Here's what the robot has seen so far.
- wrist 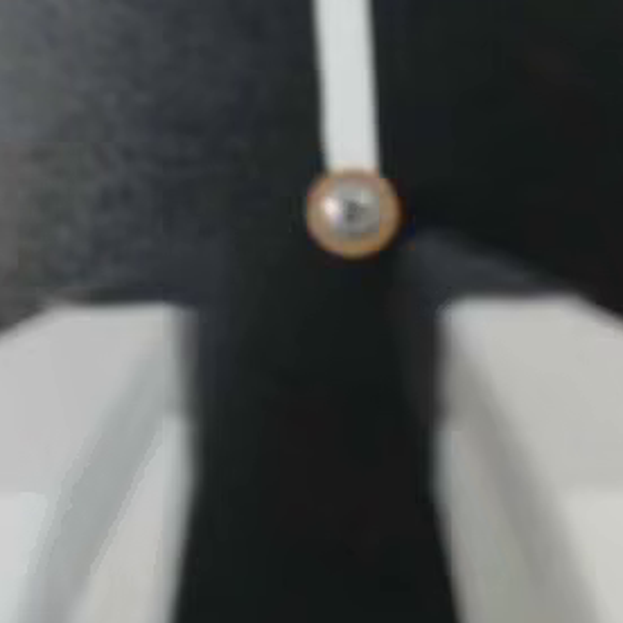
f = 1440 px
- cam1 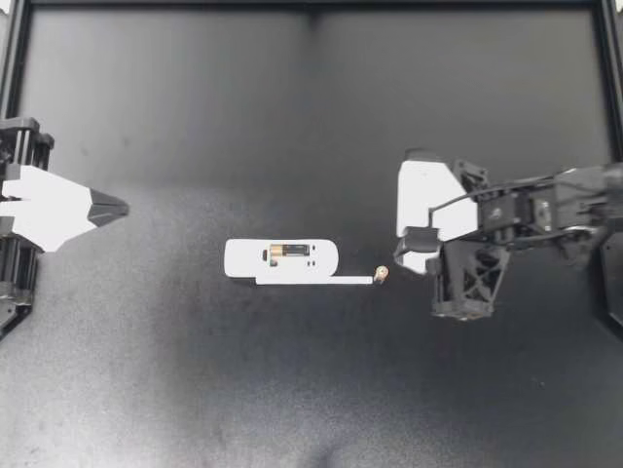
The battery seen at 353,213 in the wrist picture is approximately 1.5 cm in width.
